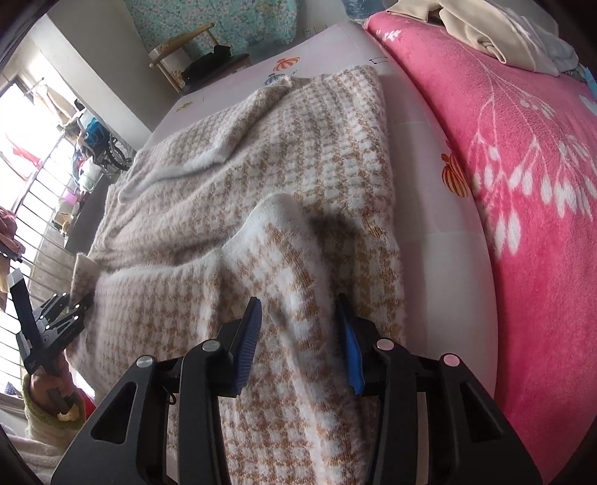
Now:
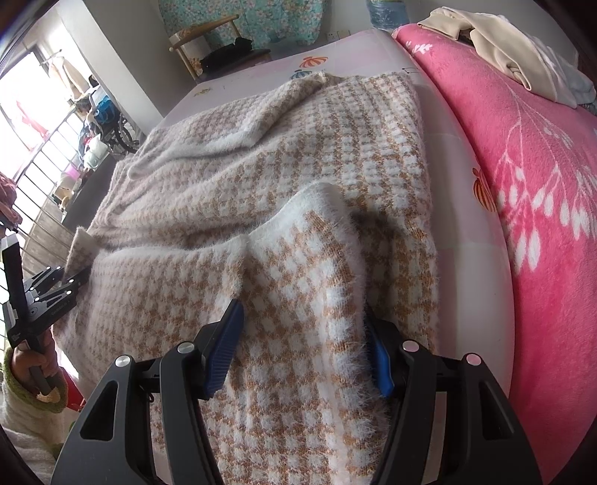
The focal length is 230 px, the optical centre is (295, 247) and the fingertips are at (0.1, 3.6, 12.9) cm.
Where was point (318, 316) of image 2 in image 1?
[287, 318]
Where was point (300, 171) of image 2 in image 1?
[265, 182]
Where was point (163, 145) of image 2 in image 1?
[147, 167]
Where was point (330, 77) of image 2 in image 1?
[296, 80]
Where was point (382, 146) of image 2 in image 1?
[342, 145]
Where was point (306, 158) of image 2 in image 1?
[270, 169]
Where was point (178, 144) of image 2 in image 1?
[160, 166]
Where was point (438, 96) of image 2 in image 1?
[407, 83]
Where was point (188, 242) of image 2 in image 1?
[177, 258]
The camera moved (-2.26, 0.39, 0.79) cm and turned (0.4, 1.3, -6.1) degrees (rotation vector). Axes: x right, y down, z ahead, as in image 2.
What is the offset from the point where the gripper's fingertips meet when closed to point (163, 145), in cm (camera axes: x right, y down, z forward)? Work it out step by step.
Match in image 1: (147, 167)
Lens distortion: too large to triangulate
Depth by eye ≈ 23.8 cm
Right of the camera ≈ -16.9 cm
Down from the camera ≈ -13.0 cm
Offset = (right, down, depth) - fingertips = (-16.9, -13.0, 23.8) - (0.1, 3.6, 12.9) = (-17.0, -16.6, 10.9) cm
If I closed now, would that point be between the fingertips? no
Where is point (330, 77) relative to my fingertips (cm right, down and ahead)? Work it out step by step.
Match in image 1: (296, 80)
Lens distortion: too large to triangulate
Depth by eye ≈ 20.5 cm
Right of the camera ≈ 3.9 cm
Down from the camera ≈ -19.2 cm
Offset = (right, down, depth) - fingertips = (3.9, -19.2, 20.5) - (0.1, 3.6, 12.9) = (3.8, -22.8, 7.6) cm
If I closed now, would that point be between the fingertips? no
